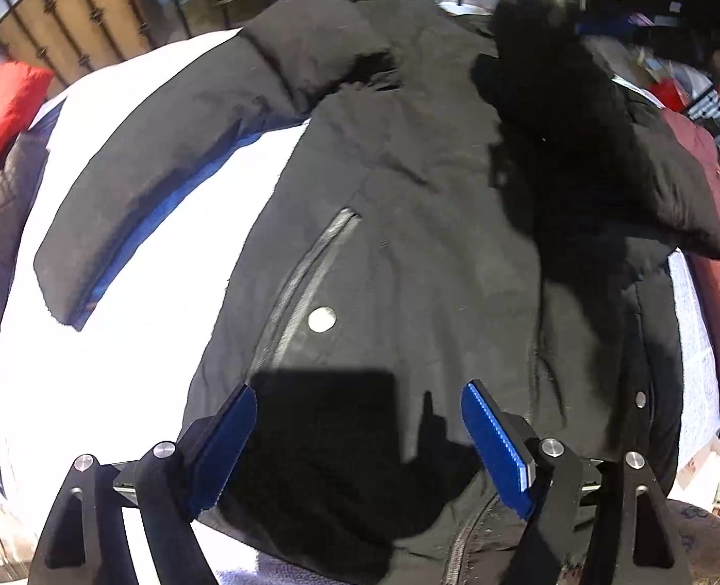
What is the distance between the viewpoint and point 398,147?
0.24 metres

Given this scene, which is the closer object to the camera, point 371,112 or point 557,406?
point 557,406

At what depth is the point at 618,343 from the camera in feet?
0.61

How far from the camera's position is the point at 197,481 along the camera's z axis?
6.2 centimetres

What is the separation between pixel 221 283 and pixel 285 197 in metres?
0.08

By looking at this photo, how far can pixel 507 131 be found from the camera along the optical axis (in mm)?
234

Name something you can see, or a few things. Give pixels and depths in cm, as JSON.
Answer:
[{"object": "white sheet", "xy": [117, 345], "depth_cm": 20.7}, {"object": "silver snap button", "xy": [322, 319], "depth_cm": 19.8}]

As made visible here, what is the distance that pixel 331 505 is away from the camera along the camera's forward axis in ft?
0.55

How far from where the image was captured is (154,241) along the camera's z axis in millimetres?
234

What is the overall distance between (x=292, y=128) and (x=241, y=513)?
323 millimetres

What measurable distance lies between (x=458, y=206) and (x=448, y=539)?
0.804 feet

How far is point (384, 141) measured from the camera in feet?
0.79

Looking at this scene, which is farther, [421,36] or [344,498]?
[421,36]

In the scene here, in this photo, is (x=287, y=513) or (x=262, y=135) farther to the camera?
(x=262, y=135)

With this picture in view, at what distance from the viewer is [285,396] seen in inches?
7.34

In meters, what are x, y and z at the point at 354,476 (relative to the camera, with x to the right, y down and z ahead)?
(-0.003, 0.115, 0.173)

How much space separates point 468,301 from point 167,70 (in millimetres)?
442

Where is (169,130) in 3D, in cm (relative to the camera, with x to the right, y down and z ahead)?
(-17.8, -15.3, 22.7)
